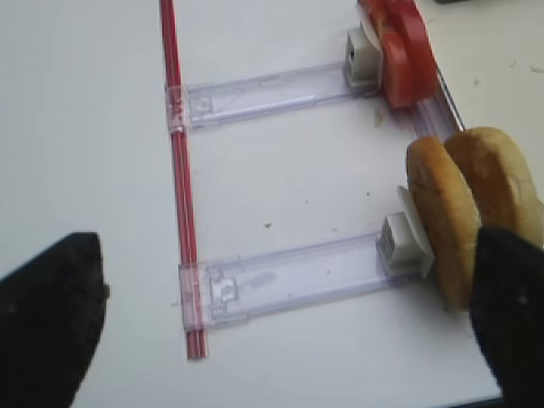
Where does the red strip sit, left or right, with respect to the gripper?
left
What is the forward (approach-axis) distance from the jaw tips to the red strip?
23.3 centimeters
